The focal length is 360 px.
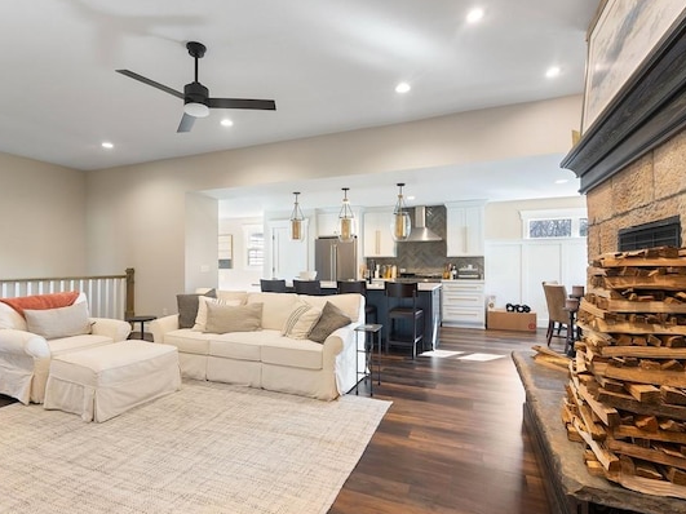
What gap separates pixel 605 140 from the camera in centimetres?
215

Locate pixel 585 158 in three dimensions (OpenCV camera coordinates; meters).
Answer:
(1.61, -0.66, 2.53)

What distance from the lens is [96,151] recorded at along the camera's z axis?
524 centimetres

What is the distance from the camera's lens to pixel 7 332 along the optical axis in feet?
9.98

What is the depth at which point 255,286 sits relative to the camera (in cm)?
932

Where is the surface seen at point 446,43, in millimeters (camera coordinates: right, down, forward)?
(779, -1635, 2835)

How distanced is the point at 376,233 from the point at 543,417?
649 cm

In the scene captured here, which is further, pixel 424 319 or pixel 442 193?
pixel 442 193

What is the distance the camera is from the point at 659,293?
1399mm

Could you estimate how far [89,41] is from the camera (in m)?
2.63

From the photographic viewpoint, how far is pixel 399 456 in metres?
2.35

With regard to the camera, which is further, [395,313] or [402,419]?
[395,313]

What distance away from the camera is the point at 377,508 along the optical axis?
1.85m

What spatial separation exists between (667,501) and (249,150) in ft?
17.0

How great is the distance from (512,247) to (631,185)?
584 cm

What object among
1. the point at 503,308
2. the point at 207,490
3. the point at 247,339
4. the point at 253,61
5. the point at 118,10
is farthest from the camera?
the point at 503,308

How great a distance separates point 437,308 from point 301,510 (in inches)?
166

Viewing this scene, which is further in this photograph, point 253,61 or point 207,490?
point 253,61

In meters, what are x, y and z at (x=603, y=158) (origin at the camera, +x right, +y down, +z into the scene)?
(1.58, -0.60, 2.31)

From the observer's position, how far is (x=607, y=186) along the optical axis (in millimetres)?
2465

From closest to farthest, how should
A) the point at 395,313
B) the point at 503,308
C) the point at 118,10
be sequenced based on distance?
the point at 118,10 → the point at 395,313 → the point at 503,308

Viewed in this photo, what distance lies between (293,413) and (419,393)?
1272mm

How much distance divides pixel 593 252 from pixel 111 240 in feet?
22.4
